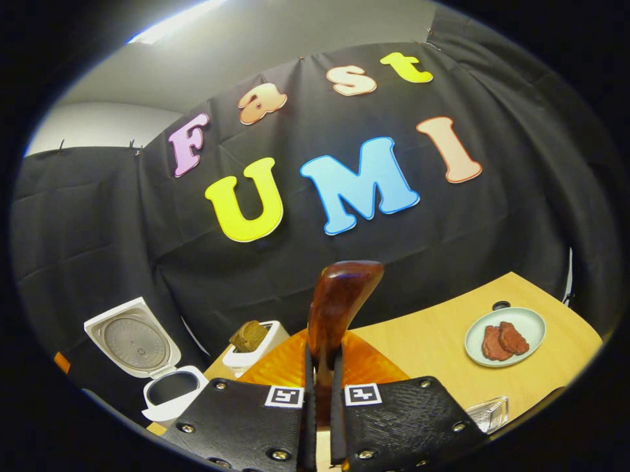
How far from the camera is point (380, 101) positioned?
659 millimetres

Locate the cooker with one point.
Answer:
(171, 391)

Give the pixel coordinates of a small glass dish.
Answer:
(489, 413)

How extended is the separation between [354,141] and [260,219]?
0.48m

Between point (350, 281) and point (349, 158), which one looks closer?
point (350, 281)

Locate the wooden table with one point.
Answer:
[425, 341]

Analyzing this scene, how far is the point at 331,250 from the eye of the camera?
741 millimetres

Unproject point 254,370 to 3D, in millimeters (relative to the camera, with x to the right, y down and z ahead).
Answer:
(-31, 76, 83)

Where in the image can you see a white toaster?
(254, 343)

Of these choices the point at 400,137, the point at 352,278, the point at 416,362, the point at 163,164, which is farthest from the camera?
the point at 163,164

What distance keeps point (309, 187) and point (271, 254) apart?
1.033 ft

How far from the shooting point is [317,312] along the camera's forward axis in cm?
9.1

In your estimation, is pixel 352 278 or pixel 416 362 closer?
pixel 352 278

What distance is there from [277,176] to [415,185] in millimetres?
505

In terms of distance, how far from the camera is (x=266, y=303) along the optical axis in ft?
2.65

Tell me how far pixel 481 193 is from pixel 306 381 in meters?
0.84

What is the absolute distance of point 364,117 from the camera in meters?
0.68

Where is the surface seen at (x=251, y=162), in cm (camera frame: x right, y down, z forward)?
(-25.8, -33.3, 77.9)

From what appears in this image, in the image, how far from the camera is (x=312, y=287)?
0.77 m

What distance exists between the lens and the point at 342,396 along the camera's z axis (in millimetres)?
61

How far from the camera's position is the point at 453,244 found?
2.084ft
